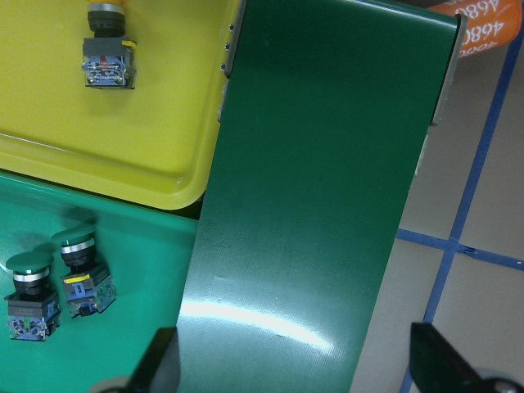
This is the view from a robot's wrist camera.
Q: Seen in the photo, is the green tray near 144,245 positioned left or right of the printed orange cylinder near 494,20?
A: Left.
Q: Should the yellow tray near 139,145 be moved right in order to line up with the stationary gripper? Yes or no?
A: Yes.
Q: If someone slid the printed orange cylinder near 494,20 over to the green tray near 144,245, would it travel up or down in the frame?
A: Down.
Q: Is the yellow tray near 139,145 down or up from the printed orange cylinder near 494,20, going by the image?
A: Down.
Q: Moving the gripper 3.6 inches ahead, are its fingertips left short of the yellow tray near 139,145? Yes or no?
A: Yes.
